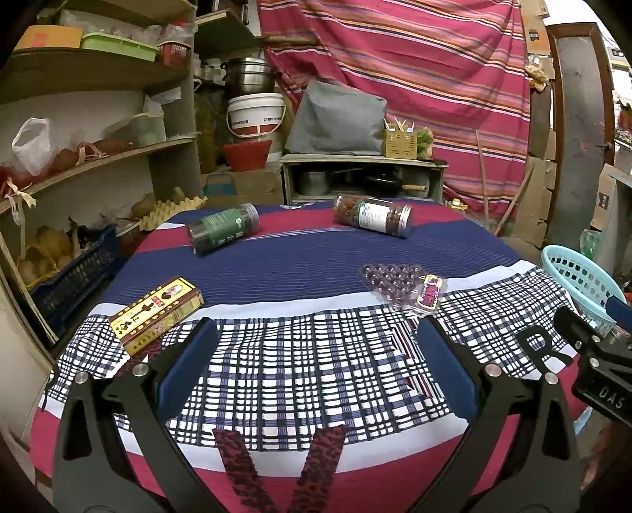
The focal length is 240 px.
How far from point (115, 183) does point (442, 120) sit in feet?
5.756

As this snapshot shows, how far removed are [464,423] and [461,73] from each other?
1785 millimetres

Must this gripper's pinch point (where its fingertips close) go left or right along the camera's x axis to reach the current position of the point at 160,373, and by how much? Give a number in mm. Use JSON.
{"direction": "left", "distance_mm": 52}

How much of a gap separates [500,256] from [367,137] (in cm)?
88.6

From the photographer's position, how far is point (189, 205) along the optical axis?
2.894 feet

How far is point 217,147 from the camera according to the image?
113.7 centimetres

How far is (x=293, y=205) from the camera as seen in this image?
557 millimetres

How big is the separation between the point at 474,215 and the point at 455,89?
88.6cm

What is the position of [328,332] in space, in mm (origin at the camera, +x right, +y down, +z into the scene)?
(12, 83, 240)

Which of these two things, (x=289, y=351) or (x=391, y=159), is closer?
(x=289, y=351)

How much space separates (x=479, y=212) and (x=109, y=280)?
1995 mm

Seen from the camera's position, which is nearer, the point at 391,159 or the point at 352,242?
the point at 352,242

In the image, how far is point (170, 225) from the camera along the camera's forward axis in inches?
19.02

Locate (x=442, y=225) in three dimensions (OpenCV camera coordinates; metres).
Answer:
(0.256, -0.052, 0.449)

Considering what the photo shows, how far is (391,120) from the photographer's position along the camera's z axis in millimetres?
1247

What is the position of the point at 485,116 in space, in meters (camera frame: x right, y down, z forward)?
(1.179, -0.943, 1.201)

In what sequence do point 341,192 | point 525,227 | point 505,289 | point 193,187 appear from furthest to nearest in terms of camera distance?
point 525,227 → point 341,192 → point 193,187 → point 505,289

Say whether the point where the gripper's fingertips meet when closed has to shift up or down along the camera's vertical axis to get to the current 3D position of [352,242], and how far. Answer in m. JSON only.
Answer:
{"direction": "up", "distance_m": 0.050}

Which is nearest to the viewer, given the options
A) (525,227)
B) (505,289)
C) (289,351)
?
(289,351)

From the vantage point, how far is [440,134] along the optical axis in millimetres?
1288

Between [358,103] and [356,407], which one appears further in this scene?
[358,103]

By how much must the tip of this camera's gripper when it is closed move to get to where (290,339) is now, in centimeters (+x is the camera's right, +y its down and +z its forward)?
(-2.6, 5.3, 10.0)

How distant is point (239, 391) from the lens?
0.588ft

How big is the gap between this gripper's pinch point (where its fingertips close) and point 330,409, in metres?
0.096

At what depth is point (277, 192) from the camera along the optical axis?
963mm

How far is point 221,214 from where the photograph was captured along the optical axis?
40.8 cm

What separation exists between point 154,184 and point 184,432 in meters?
1.117
